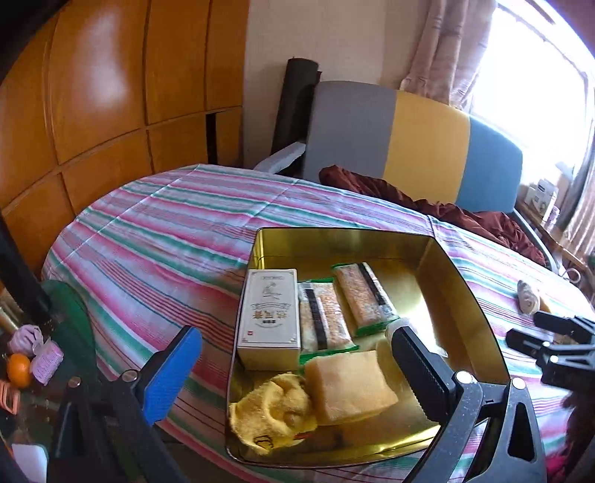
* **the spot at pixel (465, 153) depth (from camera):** 74 centimetres
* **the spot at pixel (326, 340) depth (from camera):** 21 centimetres
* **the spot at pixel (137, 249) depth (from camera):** 33 centimetres
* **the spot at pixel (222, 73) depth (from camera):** 86 centimetres
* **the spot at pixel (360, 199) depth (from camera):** 51 centimetres
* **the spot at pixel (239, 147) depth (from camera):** 128 centimetres
